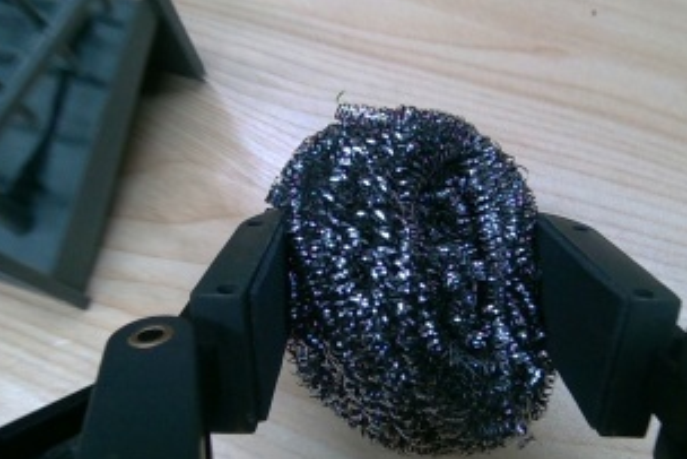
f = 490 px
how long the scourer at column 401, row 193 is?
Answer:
Approximately 7.3 centimetres
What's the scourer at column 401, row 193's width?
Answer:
Approximately 4.8 centimetres
